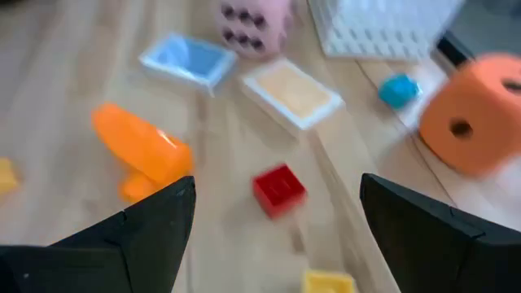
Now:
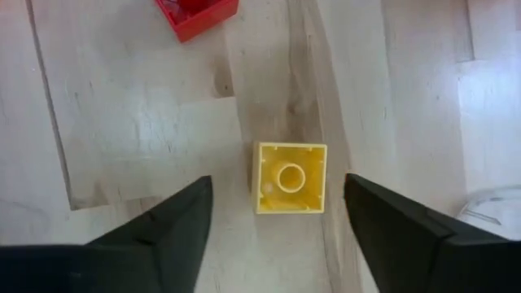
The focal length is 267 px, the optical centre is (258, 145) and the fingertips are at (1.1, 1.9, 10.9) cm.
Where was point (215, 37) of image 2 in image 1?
[290, 218]
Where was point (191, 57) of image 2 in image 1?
[276, 229]
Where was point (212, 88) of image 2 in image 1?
[291, 248]
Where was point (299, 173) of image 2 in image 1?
out of view
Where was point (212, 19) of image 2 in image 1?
[288, 208]
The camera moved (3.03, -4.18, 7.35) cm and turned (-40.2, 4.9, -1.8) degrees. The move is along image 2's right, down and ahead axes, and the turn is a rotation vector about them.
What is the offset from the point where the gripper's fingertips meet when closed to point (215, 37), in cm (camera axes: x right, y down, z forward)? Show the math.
Match in image 1: (290, 218)
Lens distortion: small
Without the rotation = (290, 218) rotated by (40.2, -4.9, 1.8) degrees = (268, 22)
Shift in x = 268 - 215 = 53 px
Pixels from centre = 268 - 258 = 10 px
Depth = (focal length · move right - pixels from centre · move ahead) / shift = (267 · 3.03 - 10 · 7.35) / 53 = (809.01 - 73.5) / 53 = 735.51 / 53 = 13.9 cm
Right of the camera = (x - centre x) · depth / focal length = (215 - 258) · 13.9 / 267 = -2.2 cm
Down from the camera = (y - centre y) · depth / focal length = (37 - 145) · 13.9 / 267 = -5.6 cm
From the fingertips = (right, down, depth) - fingertips = (-2.2, -5.6, 13.9) - (1.1, 1.9, 10.9) = (-3.3, -7.5, 3.0) cm
If I closed now, would that point be between the fingertips? no
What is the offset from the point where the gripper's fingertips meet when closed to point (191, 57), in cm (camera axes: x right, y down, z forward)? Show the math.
Match in image 1: (276, 229)
Lens distortion: small
Without the rotation = (276, 229) rotated by (40.2, -4.9, 1.8) degrees = (253, 33)
Shift in x = 253 - 191 = 62 px
Pixels from centre = 253 - 258 = -5 px
Depth = (focal length · move right - pixels from centre · move ahead) / shift = (267 · 3.03 - (-5) · 7.35) / 62 = (809.01 - (-36.75)) / 62 = 845.76 / 62 = 13.6 cm
Right of the camera = (x - centre x) · depth / focal length = (191 - 258) · 13.6 / 267 = -3.4 cm
Down from the camera = (y - centre y) · depth / focal length = (57 - 145) · 13.6 / 267 = -4.5 cm
From the fingertips = (right, down, depth) - fingertips = (-3.4, -4.5, 13.6) - (1.1, 1.9, 10.9) = (-4.5, -6.4, 2.7) cm
If I closed now, would that point be between the fingertips? no
